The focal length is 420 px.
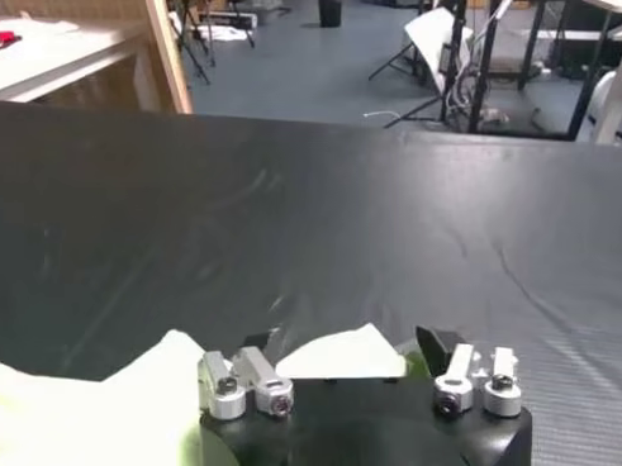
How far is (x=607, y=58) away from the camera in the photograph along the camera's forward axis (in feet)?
10.00

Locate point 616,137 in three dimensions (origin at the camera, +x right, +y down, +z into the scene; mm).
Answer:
(1665, -521, 2187)

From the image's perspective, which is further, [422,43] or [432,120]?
[422,43]

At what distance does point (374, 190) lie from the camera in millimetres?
379

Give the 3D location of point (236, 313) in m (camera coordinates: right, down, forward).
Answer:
(-0.048, 0.052, 0.271)

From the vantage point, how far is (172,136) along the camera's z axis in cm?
49.2

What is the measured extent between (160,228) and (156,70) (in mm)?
918

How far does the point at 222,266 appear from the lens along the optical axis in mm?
308

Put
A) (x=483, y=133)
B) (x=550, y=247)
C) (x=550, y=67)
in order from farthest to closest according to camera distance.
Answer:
(x=550, y=67) > (x=483, y=133) > (x=550, y=247)

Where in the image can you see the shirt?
[50, 407]

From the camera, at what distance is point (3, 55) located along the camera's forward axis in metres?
0.84

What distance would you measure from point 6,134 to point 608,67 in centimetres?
382.4

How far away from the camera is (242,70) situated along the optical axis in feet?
11.43

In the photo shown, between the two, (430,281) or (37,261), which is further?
(37,261)

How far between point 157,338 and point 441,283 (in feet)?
0.61

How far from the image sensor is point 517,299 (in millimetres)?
267

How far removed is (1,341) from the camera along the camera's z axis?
263 mm

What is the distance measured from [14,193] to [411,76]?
126.47 inches
